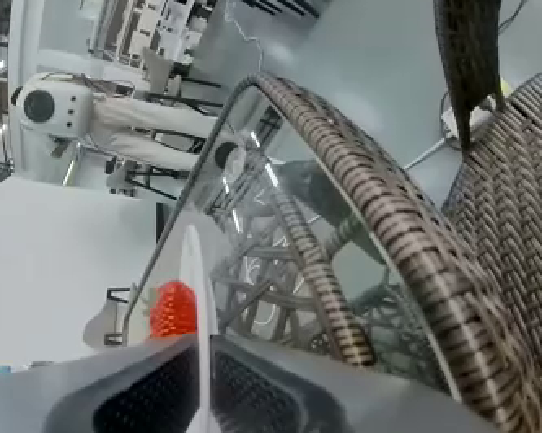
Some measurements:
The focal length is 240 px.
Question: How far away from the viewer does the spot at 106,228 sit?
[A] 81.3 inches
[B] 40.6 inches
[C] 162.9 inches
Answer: [A]

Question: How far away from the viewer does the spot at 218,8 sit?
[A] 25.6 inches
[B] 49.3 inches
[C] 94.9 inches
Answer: [C]

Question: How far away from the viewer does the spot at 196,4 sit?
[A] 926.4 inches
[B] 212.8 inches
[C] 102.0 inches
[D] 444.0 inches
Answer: [C]

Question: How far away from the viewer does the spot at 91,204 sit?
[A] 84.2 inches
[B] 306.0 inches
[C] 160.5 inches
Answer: [A]

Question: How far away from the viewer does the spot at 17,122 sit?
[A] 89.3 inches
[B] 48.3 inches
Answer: [A]

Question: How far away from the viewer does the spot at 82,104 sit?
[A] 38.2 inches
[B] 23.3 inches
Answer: [A]

